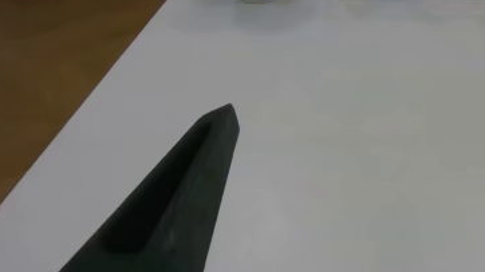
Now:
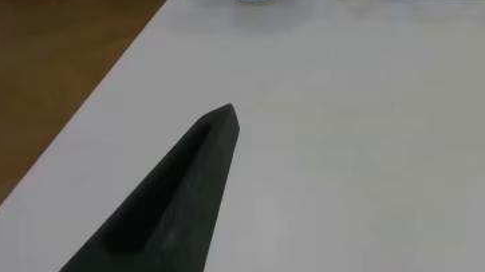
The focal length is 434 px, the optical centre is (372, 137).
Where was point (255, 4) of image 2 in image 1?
[256, 3]
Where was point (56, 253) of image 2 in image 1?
[57, 252]
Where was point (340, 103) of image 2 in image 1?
[342, 103]
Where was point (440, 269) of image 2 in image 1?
[441, 269]
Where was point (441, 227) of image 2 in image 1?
[442, 226]
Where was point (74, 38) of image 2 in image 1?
[74, 36]
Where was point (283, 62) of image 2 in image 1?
[284, 61]
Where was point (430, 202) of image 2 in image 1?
[432, 202]
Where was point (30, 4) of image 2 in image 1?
[30, 2]
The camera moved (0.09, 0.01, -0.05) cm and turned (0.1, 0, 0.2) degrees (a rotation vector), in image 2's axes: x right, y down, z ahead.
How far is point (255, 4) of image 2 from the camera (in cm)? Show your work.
In image 1: (256, 3)
Lens distortion: small
Without the rotation = (256, 3) rotated by (-0.1, 0, -0.2) degrees = (256, 4)
Parallax in x = 256 − 255 = 1 px, too small to triangulate
Depth by eye ≈ 48.4 cm
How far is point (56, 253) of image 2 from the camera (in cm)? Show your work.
In image 1: (57, 252)
Lens distortion: small
Without the rotation = (57, 252) rotated by (-0.1, 0, -0.2) degrees = (57, 254)
Parallax in x = 57 − 56 = 1 px, too small to triangulate
Depth by eye ≈ 25.3 cm
